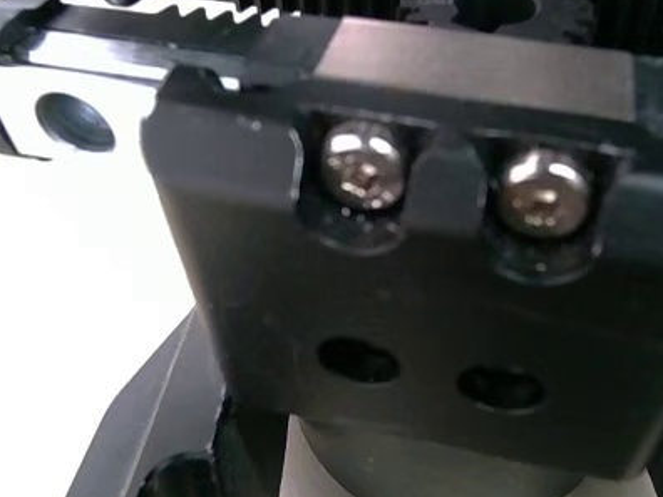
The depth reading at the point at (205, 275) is 4.9 cm.
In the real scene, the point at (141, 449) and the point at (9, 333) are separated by 5.9 cm, point to point.
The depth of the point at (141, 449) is 6.0 cm.
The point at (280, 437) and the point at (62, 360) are 4.4 cm apart.
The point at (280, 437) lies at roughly 7.7 cm from the camera.
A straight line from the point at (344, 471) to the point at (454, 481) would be 1.7 cm long.
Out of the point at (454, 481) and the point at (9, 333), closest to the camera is the point at (454, 481).
